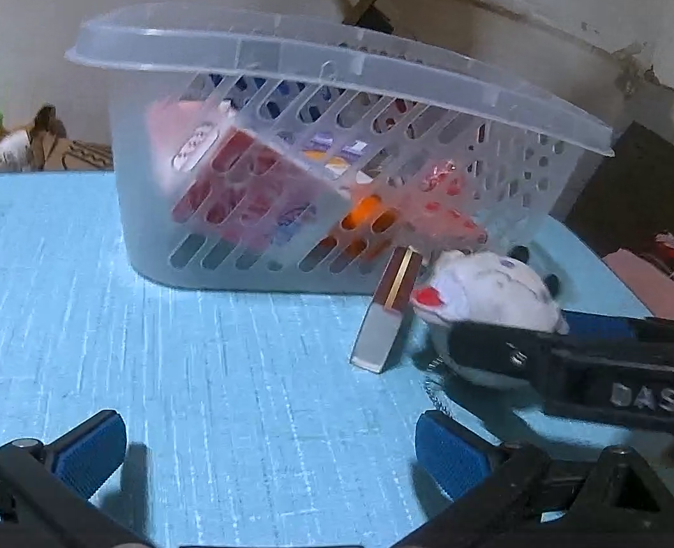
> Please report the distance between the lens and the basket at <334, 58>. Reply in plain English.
The depth is 16.5 cm.
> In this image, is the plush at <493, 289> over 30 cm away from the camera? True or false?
false
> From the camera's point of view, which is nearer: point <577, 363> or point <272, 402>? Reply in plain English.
Going with point <577, 363>.
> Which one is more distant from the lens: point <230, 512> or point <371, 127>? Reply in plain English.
Point <371, 127> is further away.
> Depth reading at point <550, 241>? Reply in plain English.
Roughly 41.0 cm from the viewpoint.
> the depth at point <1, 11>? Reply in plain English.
I'd estimate 67.4 cm.
